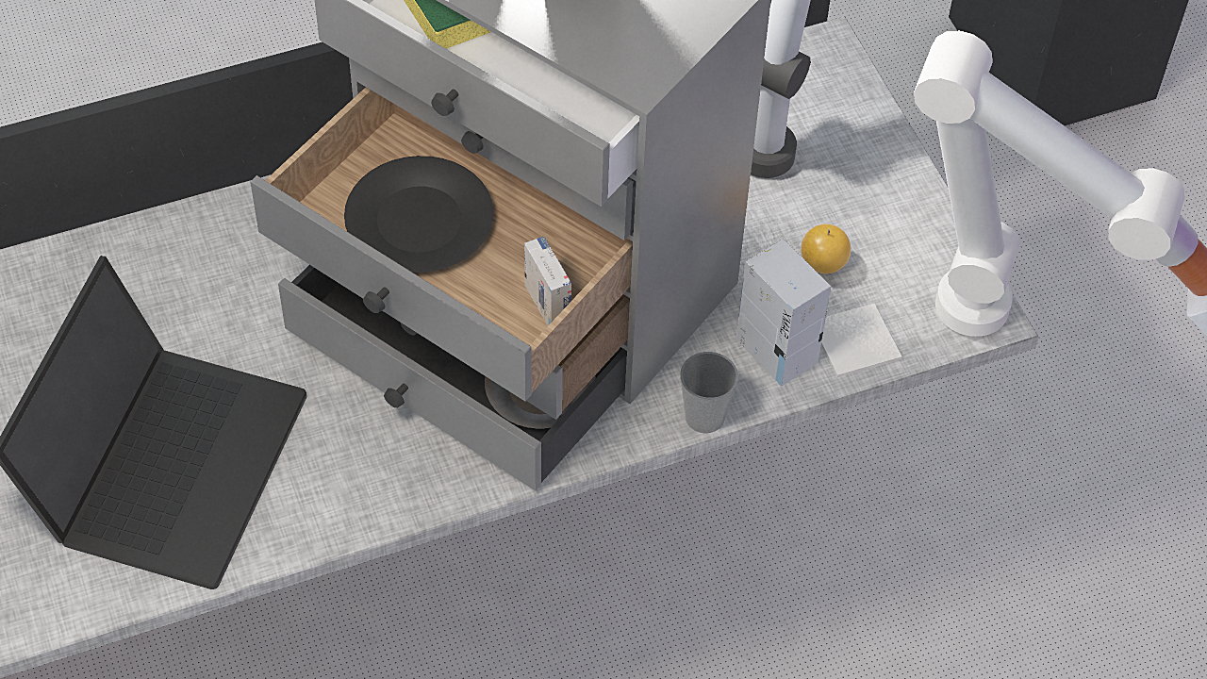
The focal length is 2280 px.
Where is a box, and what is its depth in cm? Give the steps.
Location: (782, 311)
Edge pixels: (739, 307), (825, 317)
Apparent size = √((825 − 739)² + (317 − 307)²) = 87 px
Real size ≈ 11.5 cm
Distance = focal length × real size / apparent size = 2280 × 11.5 / 87 = 301.4 cm
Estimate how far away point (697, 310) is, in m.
2.95
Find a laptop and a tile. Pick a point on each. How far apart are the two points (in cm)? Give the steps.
Laptop: at (143, 441), depth ≈ 285.2 cm
Tile: at (858, 340), depth ≈ 297.6 cm
Gap across the image ≈ 91.8 cm
Depth gap = 297.6 − 285.2 = 12.4 cm
Straight-line distance = √(gap across the image² + depth gap²) = √(91.8² + 12.4²) = 92.6 cm
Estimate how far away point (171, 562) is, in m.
2.75
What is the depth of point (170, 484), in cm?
281.7
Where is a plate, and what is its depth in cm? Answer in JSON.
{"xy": [421, 212], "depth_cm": 278.8}
